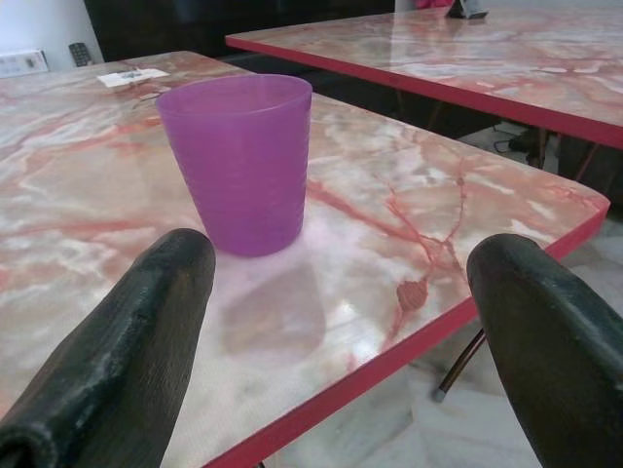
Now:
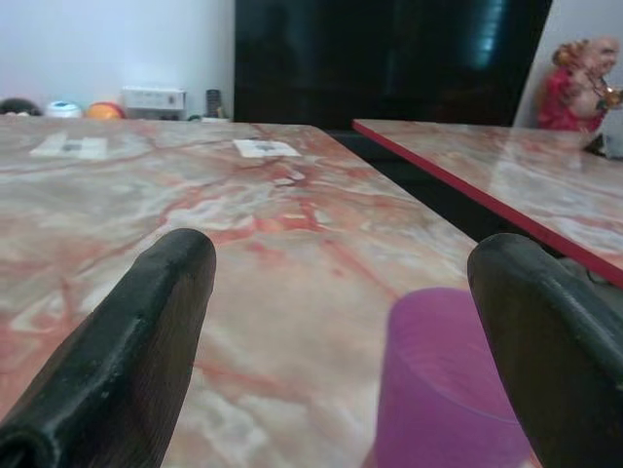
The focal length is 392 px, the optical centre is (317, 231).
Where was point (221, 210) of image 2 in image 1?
[82, 127]
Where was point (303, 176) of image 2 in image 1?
[169, 88]
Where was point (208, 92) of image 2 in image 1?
[71, 46]
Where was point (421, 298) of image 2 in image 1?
[202, 88]
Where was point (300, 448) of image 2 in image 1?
hidden
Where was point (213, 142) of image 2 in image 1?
[75, 82]
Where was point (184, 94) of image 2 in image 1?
[42, 52]
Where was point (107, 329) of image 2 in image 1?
on the gripper
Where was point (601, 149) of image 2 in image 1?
[461, 12]
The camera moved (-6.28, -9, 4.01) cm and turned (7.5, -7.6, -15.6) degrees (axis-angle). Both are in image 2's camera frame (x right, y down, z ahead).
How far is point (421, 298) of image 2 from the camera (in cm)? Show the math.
Match in image 1: (202, 88)
Lens distortion: small
Without the rotation = (202, 88) rotated by (-7.5, 7.6, 15.6) degrees = (292, 129)
Shift in y = 129 − 298 = -169 px
Pixels from centre = 129 − 231 = -102 px
Depth = (focal length × move down − pixels from centre × move ahead) / shift = (392 × (-9) − (-102) × 4.01) / (-169) = (-3528 − (-409.02)) / (-169) = -3118.98 / (-169) = 18.5 cm
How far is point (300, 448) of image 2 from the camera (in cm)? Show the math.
Match in image 1: hidden, so can't triangulate
Depth ≈ 19.3 cm
